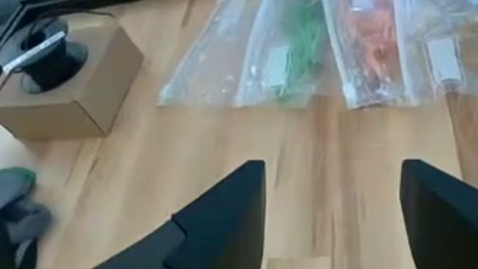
right shift needed to reach the small cardboard box near column 70, row 112? Return JSON. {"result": false}
Measured only along the gripper's pointing direction, how far away from the fingertips is the small cardboard box near column 70, row 112 (cm)? Return JSON. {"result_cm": 29.3}
